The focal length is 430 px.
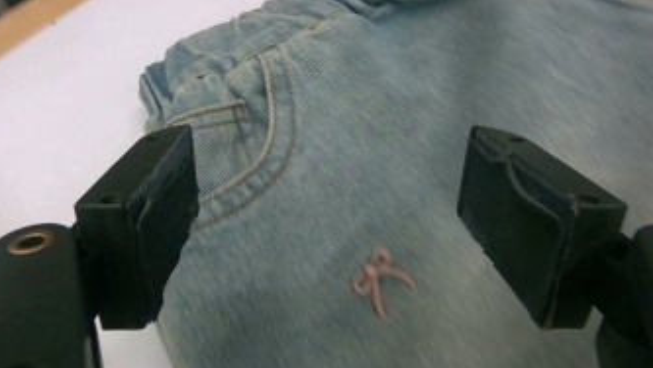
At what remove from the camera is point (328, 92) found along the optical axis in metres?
0.18

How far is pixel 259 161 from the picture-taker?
0.17m

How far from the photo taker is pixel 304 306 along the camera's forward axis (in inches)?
5.44

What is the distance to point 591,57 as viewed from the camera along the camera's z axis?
0.18 m

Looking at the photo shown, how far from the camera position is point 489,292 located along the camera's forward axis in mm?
130

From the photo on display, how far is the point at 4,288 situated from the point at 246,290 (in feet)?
0.29

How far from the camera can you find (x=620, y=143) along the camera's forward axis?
15.9 centimetres

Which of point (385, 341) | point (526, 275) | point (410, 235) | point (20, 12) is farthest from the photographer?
point (20, 12)

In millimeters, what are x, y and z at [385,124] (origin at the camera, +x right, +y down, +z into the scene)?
(24, -25, 178)

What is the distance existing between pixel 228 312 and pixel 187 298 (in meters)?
0.02

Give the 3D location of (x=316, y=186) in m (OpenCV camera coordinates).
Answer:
(-0.004, 0.001, 0.165)

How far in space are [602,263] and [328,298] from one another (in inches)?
3.20

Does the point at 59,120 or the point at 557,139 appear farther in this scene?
the point at 59,120

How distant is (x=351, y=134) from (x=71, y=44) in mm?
198

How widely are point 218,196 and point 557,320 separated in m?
0.12

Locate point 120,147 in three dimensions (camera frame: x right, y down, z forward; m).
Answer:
(-0.101, -0.018, 0.201)

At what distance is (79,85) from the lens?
0.757 ft

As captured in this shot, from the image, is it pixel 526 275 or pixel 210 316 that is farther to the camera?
pixel 210 316

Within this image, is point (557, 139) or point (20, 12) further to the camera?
point (20, 12)

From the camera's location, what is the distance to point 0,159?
209 millimetres

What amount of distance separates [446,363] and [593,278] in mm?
53

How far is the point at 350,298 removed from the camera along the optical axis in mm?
138

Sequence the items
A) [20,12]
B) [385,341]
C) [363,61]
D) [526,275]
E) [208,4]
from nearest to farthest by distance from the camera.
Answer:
[526,275]
[385,341]
[363,61]
[208,4]
[20,12]
